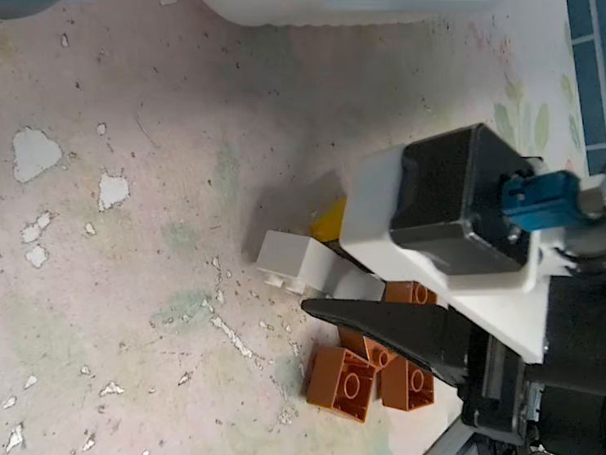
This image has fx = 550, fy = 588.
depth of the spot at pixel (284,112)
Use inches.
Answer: 12.3 in.
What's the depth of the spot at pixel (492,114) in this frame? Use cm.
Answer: 50.7 cm.
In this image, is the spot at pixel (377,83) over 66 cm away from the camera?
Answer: No.
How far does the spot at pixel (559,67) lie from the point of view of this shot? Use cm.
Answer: 63.2 cm.
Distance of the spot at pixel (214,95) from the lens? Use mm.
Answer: 277 mm.
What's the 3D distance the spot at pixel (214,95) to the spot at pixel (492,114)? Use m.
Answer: 0.316 m.
